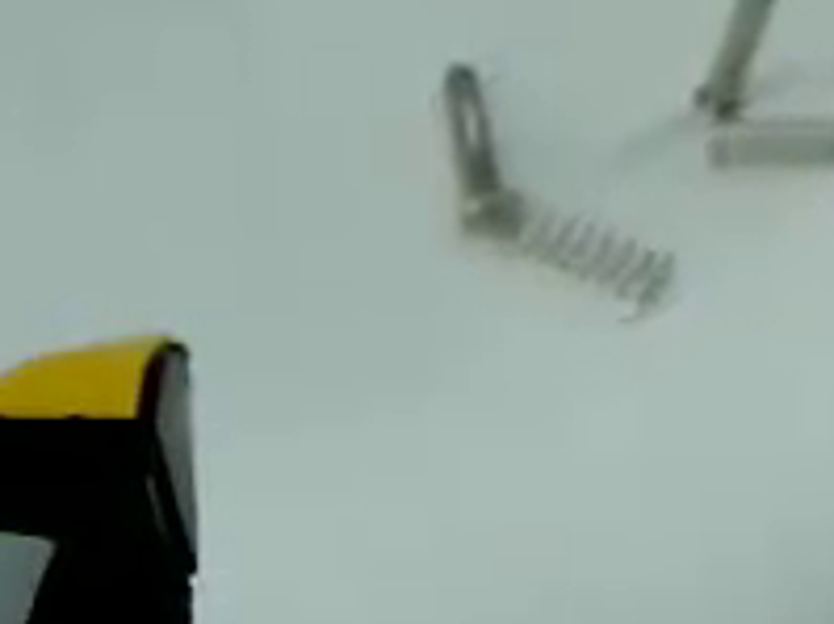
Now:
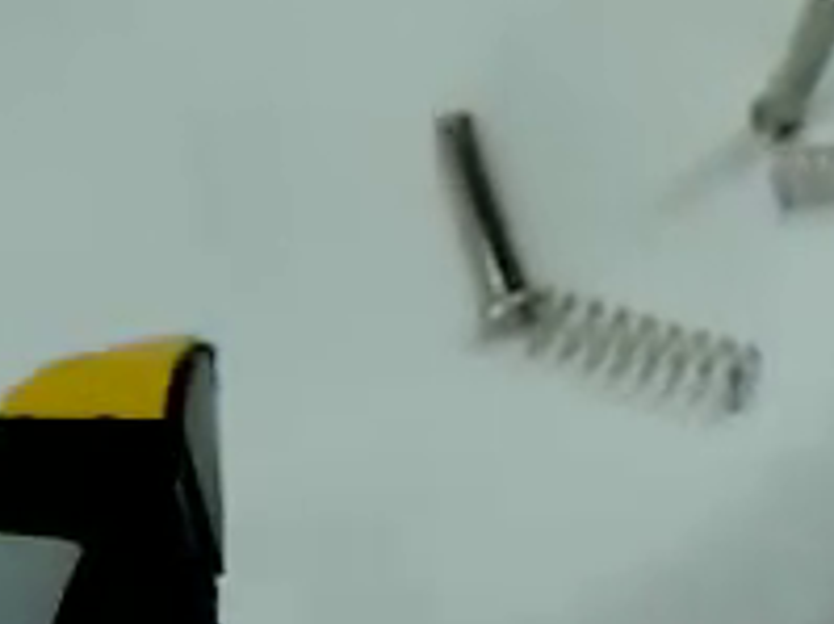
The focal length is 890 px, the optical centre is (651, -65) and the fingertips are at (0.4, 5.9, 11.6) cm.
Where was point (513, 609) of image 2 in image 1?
[458, 432]
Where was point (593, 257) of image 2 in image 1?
[556, 181]
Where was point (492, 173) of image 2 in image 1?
[485, 111]
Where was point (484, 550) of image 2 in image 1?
[441, 385]
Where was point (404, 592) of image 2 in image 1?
[373, 412]
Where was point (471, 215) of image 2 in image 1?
[463, 140]
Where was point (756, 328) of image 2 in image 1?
[680, 246]
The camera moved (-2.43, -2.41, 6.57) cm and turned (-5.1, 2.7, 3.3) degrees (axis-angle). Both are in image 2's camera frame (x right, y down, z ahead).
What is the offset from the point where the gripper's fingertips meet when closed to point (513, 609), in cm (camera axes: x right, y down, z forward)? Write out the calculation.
Match in image 1: (458, 432)
Lens distortion: too large to triangulate
Depth ≈ 14.1 cm
Right of the camera ≈ -2.8 cm
Down from the camera ≈ 13.7 cm
From the fingertips = (right, down, depth) - fingertips = (-2.8, 13.7, 14.1) - (0.4, 5.9, 11.6) = (-3.2, 7.8, 2.5) cm
Between the fingers? no
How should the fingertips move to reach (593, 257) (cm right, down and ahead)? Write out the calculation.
Match in image 1: (556, 181)
Lens distortion: small
With the camera's turn undone = (556, 181) rotated by (5.1, -2.7, -3.3) degrees = (528, 105)
Parallax in y = 105 - 257 = -152 px
Pixels from centre = 105 - (-65) = 170 px
Depth = (focal length × move down - pixels from centre × move ahead) / parallax = (890 × (-2.41) - 170 × 6.57) / (-152) = (-2144.9 - 1116.9) / (-152) = -3261.8 / (-152) = 21.5 cm
Right of the camera ≈ -1.5 cm
Down from the camera ≈ 8.1 cm
From the fingertips = (right, down, depth) - fingertips = (-1.5, 8.1, 21.5) - (0.4, 5.9, 11.6) = (-1.9, 2.2, 9.9) cm
Between the fingers? no
